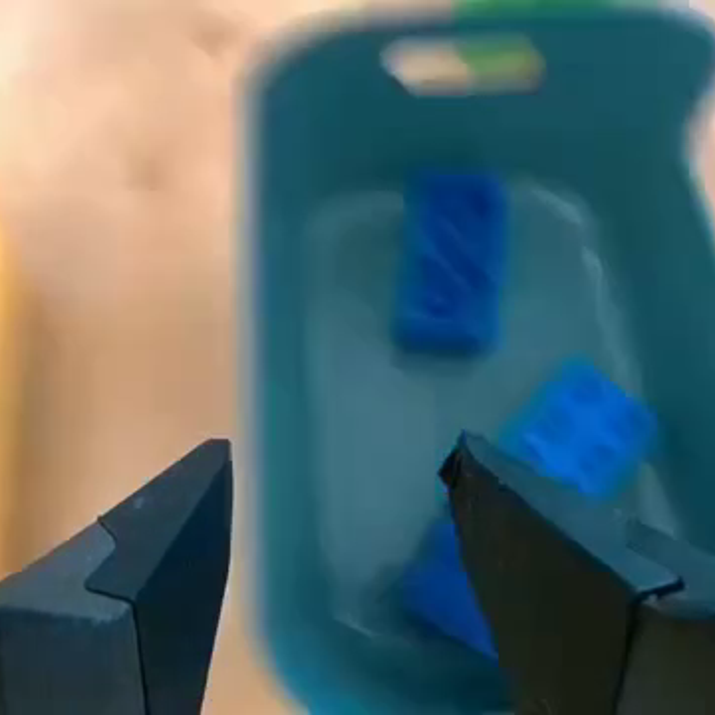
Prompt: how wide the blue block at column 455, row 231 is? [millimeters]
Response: 35 millimeters.

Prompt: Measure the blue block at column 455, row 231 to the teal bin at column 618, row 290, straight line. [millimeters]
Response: 63 millimeters.

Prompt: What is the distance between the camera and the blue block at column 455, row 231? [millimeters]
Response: 231 millimeters.

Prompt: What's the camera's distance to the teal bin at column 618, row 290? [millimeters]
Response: 232 millimeters.

